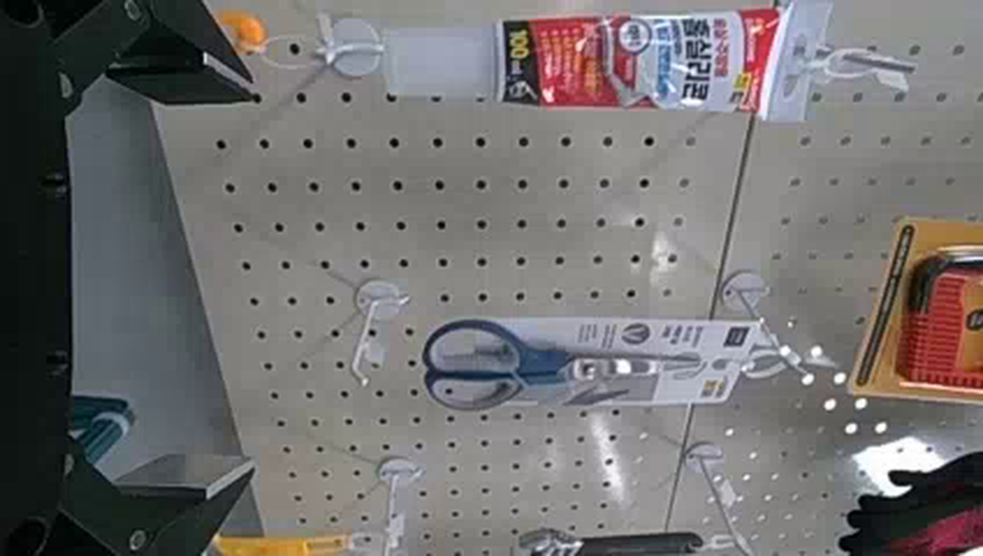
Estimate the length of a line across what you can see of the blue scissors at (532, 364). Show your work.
Actual span ≈ 14.5 cm
Edges: (425, 364), (657, 364)
Span in pixels = 657 − 425 = 232 px
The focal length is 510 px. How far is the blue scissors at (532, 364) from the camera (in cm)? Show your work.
Distance from the camera = focal length × actual span / span in pixels = 510 × 14.5 / 232 = 31.9 cm
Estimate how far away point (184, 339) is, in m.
0.432
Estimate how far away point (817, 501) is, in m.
0.505
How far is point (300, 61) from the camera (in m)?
0.315
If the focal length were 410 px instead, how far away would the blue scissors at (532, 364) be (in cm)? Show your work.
Distance from the camera = focal length × actual span / span in pixels = 410 × 14.5 / 232 = 25.6 cm
